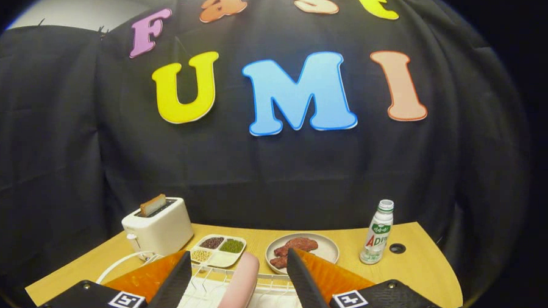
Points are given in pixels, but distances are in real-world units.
* **point x=93, y=242 → point x=285, y=95 length:** 124.8 centimetres
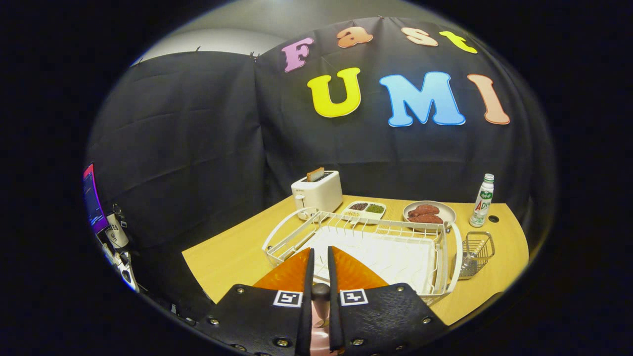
* **point x=380, y=187 → point x=231, y=87 length:** 122.8 centimetres
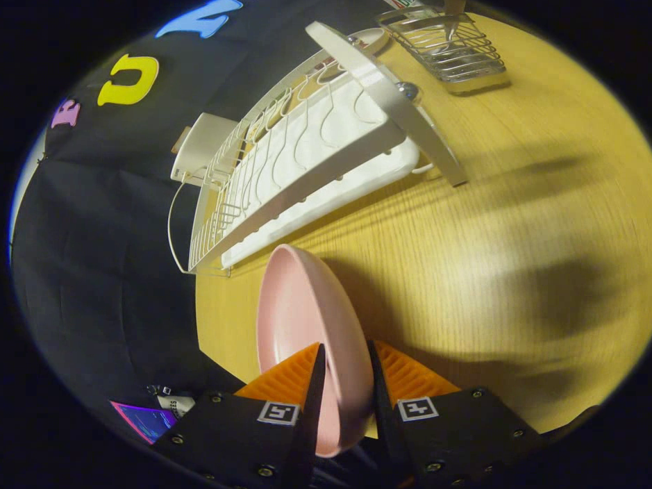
* **the white rack at x=310, y=155 → point x=416, y=208 length:** 16.3 centimetres
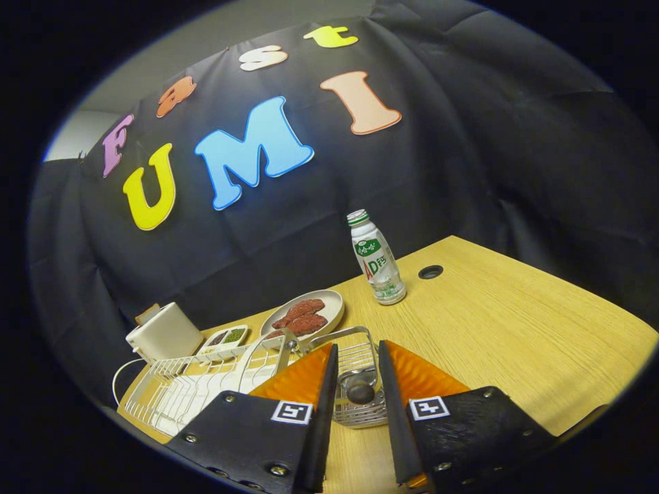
* **the plastic bottle at x=377, y=258 → point x=334, y=269 length:** 29.4 centimetres
